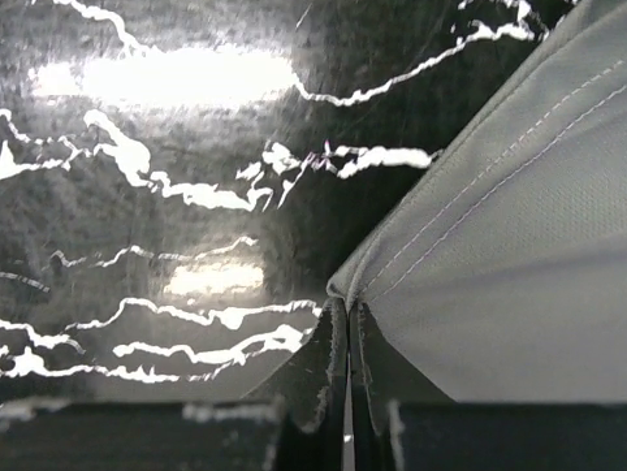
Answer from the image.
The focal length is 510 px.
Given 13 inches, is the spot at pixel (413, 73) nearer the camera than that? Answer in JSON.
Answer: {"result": true}
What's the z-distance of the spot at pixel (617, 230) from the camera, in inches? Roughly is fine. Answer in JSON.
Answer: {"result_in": 6}
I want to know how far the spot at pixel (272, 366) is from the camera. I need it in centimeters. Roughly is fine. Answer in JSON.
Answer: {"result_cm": 17}
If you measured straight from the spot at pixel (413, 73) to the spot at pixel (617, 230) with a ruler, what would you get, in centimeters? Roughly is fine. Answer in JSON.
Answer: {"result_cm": 8}
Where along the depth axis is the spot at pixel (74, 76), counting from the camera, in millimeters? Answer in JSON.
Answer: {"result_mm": 139}
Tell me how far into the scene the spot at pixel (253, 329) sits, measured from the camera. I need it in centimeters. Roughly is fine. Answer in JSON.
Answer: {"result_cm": 17}
